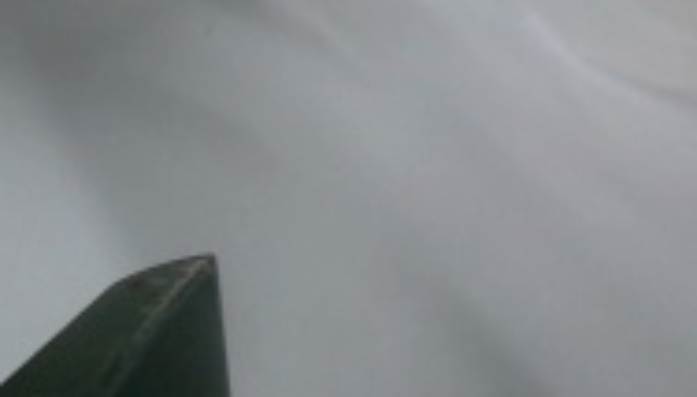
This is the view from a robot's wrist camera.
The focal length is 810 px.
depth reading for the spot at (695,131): 20.5cm
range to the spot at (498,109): 22.7cm
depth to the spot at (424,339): 18.2cm
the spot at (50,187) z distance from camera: 24.8cm
